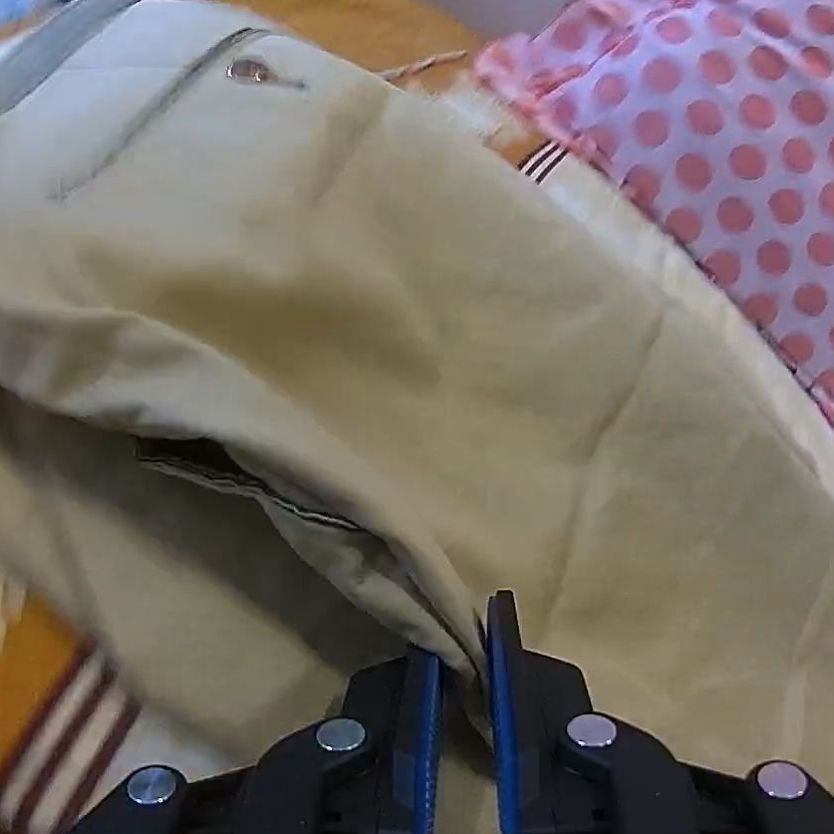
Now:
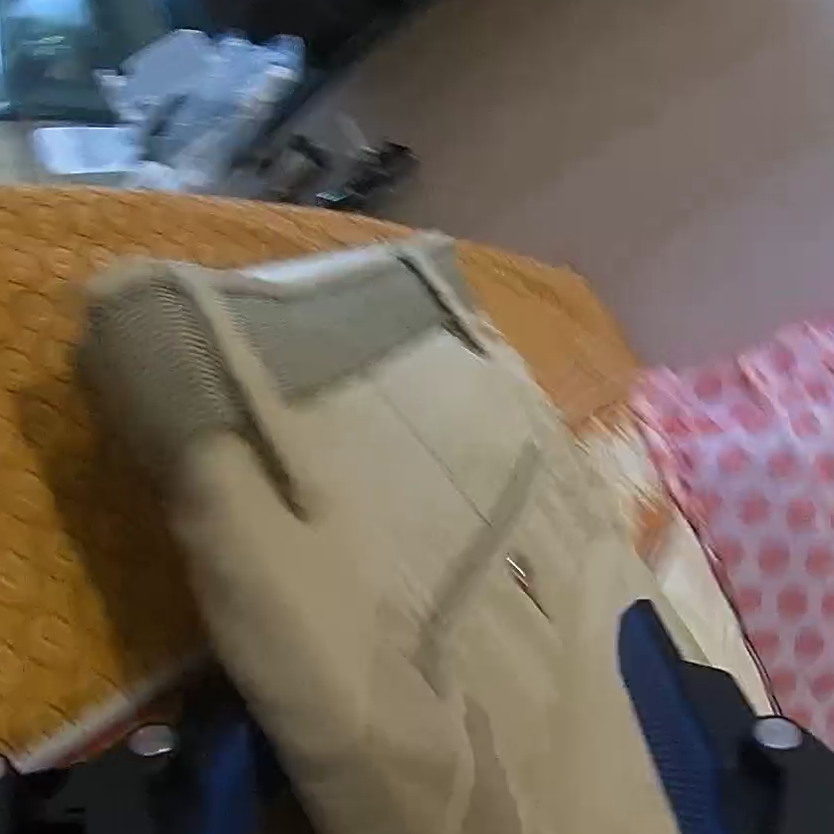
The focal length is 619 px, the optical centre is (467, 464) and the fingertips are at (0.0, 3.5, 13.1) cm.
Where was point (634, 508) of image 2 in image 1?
[481, 138]
